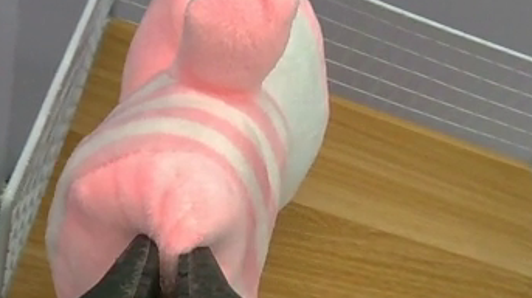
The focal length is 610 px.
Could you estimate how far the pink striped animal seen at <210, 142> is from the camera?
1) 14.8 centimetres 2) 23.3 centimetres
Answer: 1
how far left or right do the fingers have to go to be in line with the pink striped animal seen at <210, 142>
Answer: 1.0 centimetres right
